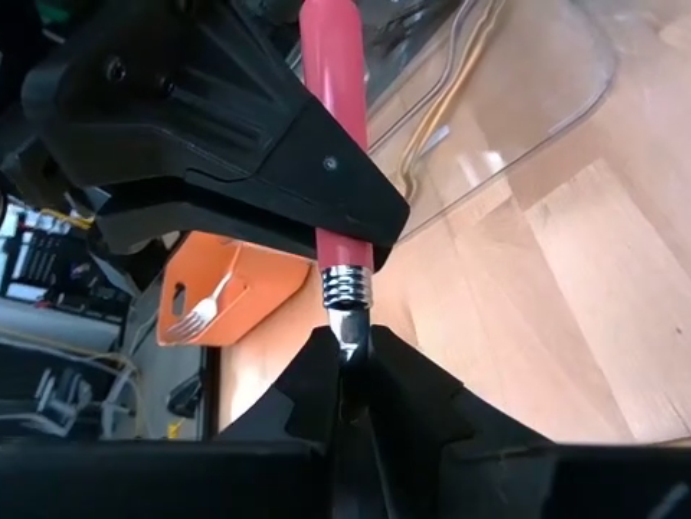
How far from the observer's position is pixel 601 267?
22.4 centimetres

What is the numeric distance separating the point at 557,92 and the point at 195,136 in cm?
23.8

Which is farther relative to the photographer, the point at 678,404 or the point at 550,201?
the point at 550,201

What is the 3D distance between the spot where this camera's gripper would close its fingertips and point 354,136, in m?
0.050

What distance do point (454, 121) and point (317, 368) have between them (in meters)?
0.290

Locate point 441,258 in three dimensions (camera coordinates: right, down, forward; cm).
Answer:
(6.1, 0.0, 30.6)

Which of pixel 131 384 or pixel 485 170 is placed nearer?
pixel 485 170

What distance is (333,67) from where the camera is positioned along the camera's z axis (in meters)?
0.111

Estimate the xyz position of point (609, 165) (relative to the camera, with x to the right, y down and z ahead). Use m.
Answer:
(0.127, -0.045, 0.235)

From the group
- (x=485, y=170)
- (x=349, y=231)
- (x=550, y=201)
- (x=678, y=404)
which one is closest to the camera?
(x=349, y=231)

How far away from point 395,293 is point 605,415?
15.3 cm

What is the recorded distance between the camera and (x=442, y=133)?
0.339 m

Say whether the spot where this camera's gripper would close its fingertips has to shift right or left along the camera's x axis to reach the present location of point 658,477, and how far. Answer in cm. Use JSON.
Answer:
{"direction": "right", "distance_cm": 2.3}

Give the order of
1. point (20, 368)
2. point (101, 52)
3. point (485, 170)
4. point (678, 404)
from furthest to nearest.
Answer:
1. point (20, 368)
2. point (485, 170)
3. point (678, 404)
4. point (101, 52)

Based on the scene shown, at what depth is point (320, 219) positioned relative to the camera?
0.354 feet

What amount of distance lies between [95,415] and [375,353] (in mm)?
4413

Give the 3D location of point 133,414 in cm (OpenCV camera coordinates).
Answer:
(-177.3, 129.4, 372.4)

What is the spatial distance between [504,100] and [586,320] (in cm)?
15.1

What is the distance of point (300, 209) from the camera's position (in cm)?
10.7

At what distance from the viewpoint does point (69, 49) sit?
0.278 feet

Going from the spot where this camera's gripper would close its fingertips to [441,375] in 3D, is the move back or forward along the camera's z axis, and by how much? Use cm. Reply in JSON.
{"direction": "back", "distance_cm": 2.9}

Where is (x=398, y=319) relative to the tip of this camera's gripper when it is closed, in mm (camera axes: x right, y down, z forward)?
(35, 21, 211)

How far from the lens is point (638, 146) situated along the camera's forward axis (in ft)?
0.746

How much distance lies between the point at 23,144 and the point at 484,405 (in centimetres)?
11.7

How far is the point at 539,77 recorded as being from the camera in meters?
0.286

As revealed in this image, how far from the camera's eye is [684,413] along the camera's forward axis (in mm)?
183

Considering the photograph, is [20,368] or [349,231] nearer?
[349,231]
